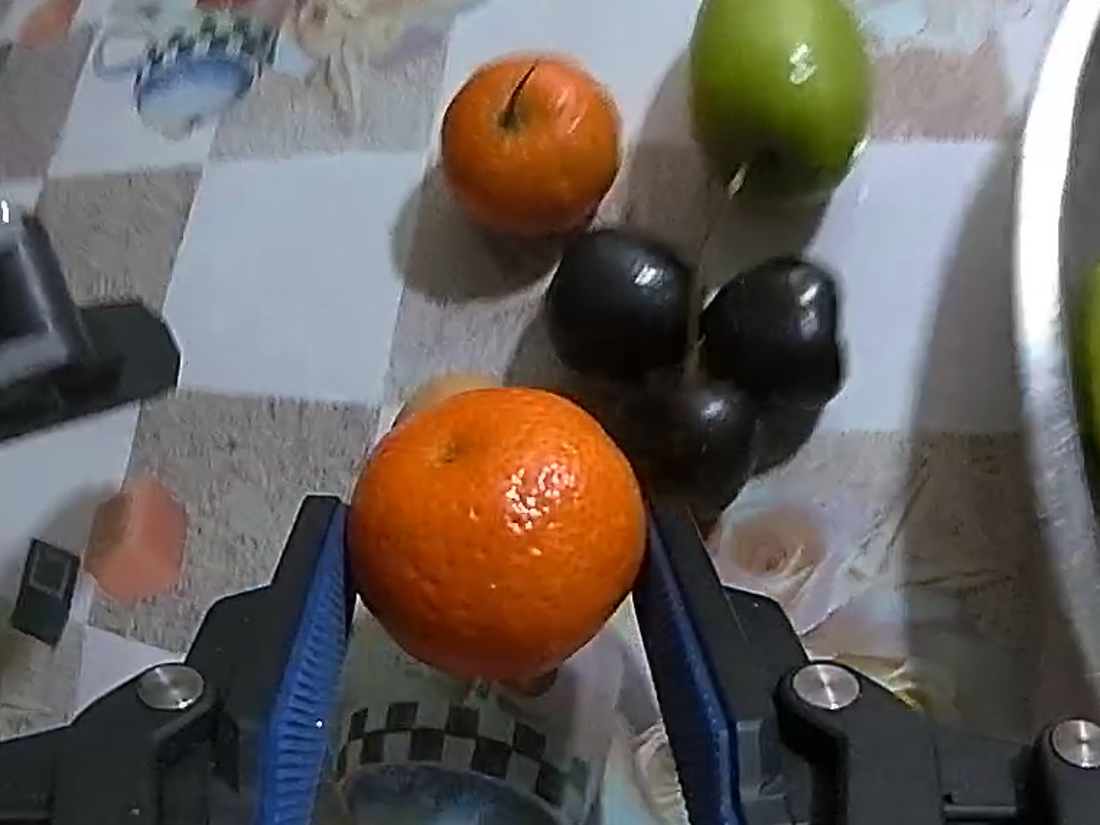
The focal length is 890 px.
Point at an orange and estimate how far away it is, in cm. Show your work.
Pixel: (530, 143)
Endpoints: (530, 54), (530, 240)
Apparent size = 240 - 54 = 186 px
True size: about 3.7 cm
Depth = focal length * true size / apparent size = 890 * 3.7 / 186 = 17.7 cm
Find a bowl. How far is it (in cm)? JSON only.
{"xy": [1068, 111], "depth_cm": 12.6}
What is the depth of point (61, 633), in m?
0.19
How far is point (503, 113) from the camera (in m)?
0.17
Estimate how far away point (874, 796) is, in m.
0.06
